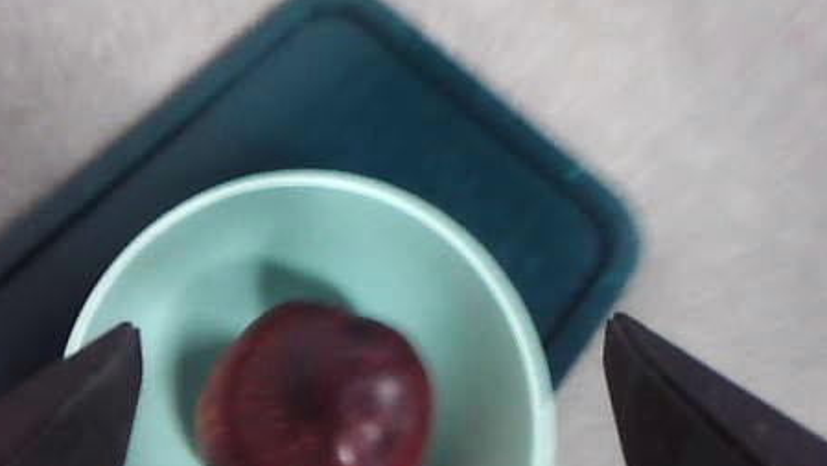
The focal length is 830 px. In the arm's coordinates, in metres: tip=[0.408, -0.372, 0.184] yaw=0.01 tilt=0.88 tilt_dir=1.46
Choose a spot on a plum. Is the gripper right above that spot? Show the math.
Plum: pixel (312, 422)
Going straight down, the gripper lands at: (327, 448)
Error right in the image: about -0.004 m
Error up in the image: about 0.006 m
Image right, in the arm's axes = (cos(yaw), sin(yaw)) = (cos(0.01), sin(0.01)) = (1.000, 0.010)
Image up, in the arm's axes = (-sin(yaw), cos(yaw)) = (-0.010, 1.000)
Move = error right * image right + error up * image up = -0.004 * (1.000, 0.010) + 0.006 * (-0.010, 1.000) = (-0.004, 0.006) m
New position = tip + move = (0.408, -0.372) + (-0.004, 0.006) = (0.404, -0.366) m
Distance to move = sqrt((-0.004)^2 + 0.006^2) = 0.007 m
Lined up (within 0.02 m)? 0.007 < 0.02, so yes
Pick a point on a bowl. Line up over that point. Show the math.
Bowl: pixel (492, 437)
Going straight down, the gripper lands at: (327, 448)
Error right in the image: about 0.047 m
Error up in the image: about 0.008 m
Image right, in the arm's axes = (cos(yaw), sin(yaw)) = (cos(0.01), sin(0.01)) = (1.000, 0.010)
Image up, in the arm's axes = (-sin(yaw), cos(yaw)) = (-0.010, 1.000)
Move = error right * image right + error up * image up = 0.047 * (1.000, 0.010) + 0.008 * (-0.010, 1.000) = (0.047, 0.008) m
New position = tip + move = (0.408, -0.372) + (0.047, 0.008) = (0.455, -0.364) m
Distance to move = sqrt(0.047^2 + 0.008^2) = 0.048 m
Lined up already (within 0.02 m)? 0.048 >= 0.02, so no
